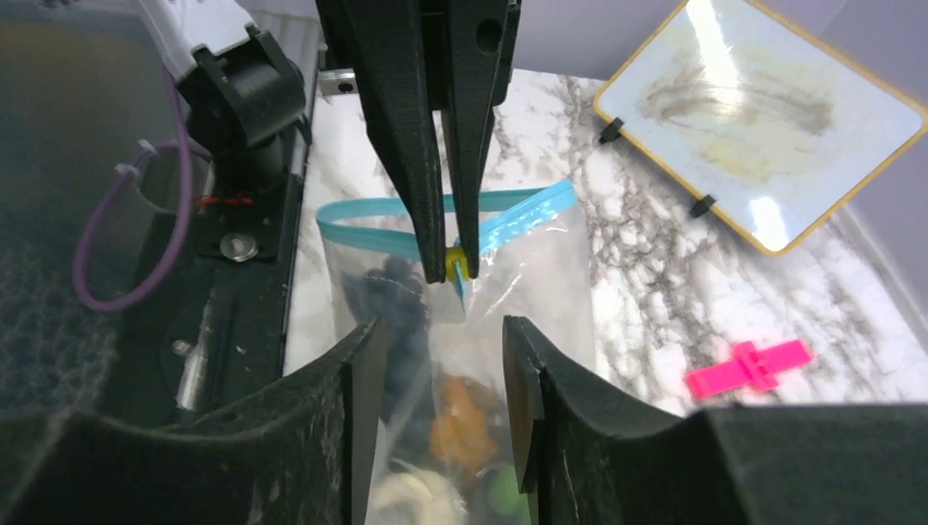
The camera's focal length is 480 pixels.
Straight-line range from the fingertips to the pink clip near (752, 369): 43.3 centimetres.
